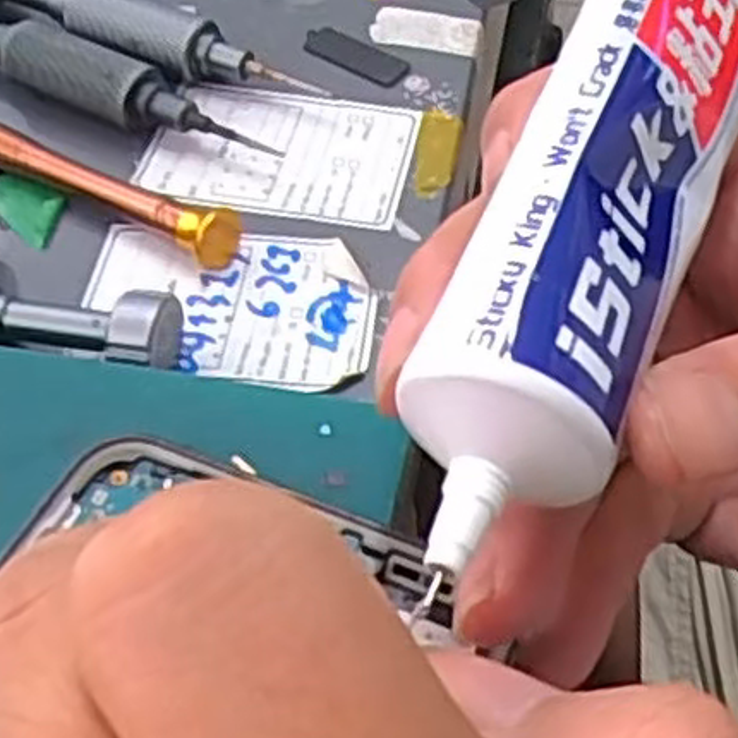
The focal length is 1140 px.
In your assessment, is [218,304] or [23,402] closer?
[23,402]

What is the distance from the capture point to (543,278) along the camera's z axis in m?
0.14

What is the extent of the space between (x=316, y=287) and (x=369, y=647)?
0.15m

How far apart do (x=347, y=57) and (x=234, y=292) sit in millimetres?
79

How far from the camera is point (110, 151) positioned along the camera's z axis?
0.898ft

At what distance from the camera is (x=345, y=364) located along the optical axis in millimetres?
233

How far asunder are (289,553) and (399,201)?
162 millimetres

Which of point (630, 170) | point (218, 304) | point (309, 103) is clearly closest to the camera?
point (630, 170)

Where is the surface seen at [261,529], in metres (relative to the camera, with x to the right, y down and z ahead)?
(-0.009, 0.014, 0.107)

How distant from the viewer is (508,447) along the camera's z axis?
5.56 inches

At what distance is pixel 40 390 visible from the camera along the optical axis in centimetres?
21.0

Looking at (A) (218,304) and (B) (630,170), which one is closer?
(B) (630,170)

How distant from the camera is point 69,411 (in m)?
0.21

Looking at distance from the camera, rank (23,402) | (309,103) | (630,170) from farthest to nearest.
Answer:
(309,103) > (23,402) > (630,170)

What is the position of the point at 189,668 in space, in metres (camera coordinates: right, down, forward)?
(-0.014, 0.025, 0.101)

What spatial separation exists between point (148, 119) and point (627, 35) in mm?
135

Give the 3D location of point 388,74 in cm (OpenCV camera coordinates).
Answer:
(0.5, -7.4, 28.1)

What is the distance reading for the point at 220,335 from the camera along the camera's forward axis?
0.24 m

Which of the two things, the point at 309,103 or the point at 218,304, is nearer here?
the point at 218,304

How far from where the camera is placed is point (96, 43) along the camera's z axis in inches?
10.83

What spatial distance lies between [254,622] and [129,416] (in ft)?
0.36

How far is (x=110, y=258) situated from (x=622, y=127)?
0.14 metres

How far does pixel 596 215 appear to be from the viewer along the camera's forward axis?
15.1 centimetres
